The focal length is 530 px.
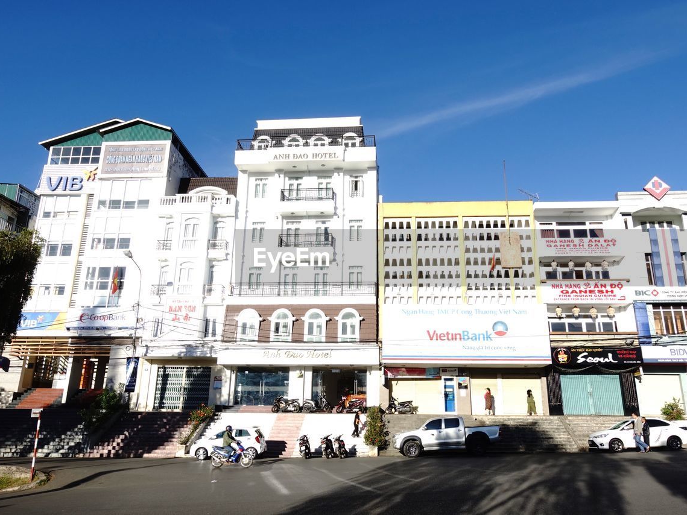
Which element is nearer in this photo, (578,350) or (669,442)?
(669,442)

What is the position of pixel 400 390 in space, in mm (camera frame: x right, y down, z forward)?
(3455, 8093, 32266)

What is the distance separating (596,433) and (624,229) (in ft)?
55.9

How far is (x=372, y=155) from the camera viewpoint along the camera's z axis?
119 ft

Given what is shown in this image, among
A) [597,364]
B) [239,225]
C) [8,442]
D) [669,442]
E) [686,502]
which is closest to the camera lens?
[686,502]

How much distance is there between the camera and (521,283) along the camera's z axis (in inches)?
1315

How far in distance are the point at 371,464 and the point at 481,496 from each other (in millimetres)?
7711

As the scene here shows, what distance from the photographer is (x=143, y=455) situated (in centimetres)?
2508

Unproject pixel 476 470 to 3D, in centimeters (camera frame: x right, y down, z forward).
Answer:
(425, 677, 1686)

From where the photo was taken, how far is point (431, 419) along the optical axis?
22620 mm

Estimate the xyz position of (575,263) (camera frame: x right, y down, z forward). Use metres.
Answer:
(15.32, 0.42, 34.91)

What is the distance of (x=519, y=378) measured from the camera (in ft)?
104

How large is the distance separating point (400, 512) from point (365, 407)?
63.7 feet

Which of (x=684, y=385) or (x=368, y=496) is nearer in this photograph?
(x=368, y=496)

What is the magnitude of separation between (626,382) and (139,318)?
30150 mm

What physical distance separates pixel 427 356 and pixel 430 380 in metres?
2.10

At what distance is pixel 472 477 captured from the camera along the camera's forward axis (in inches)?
602

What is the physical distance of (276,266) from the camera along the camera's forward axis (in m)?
35.3

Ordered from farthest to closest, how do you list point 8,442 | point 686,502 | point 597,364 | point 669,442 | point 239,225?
point 239,225, point 597,364, point 8,442, point 669,442, point 686,502

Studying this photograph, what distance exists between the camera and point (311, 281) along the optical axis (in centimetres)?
3463

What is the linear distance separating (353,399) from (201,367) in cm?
981

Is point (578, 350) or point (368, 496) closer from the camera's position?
point (368, 496)

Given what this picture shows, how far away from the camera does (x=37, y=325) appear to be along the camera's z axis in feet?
117
